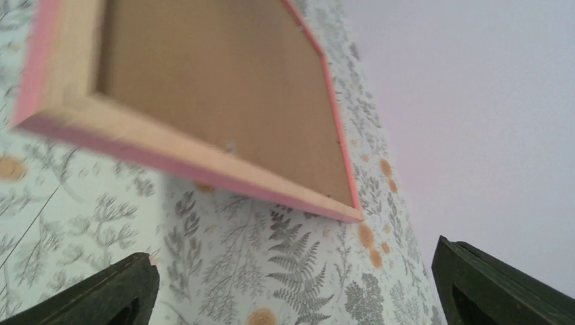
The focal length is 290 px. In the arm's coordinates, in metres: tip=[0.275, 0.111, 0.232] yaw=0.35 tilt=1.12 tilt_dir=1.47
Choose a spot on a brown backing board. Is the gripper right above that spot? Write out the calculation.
Brown backing board: pixel (210, 62)
Where the gripper would land: (123, 299)
Gap right in the image: about -0.015 m (as if seen from straight overhead; perspective puts the point's pixel right of the landing spot)
Gap up in the image: about 0.149 m
Image right, in the arm's axes = (cos(yaw), sin(yaw)) = (cos(0.35), sin(0.35)) = (0.939, 0.343)
Image up, in the arm's axes = (-sin(yaw), cos(yaw)) = (-0.343, 0.939)
Move = gap right * image right + gap up * image up = -0.015 * (0.939, 0.343) + 0.149 * (-0.343, 0.939) = (-0.065, 0.135) m
Goal = tip + move = (0.275, 0.111) + (-0.065, 0.135) = (0.210, 0.246) m
Length of the move = sqrt((-0.065)^2 + 0.135^2) = 0.150 m
Lined up (within 0.02 m)? 0.150 >= 0.02, so no
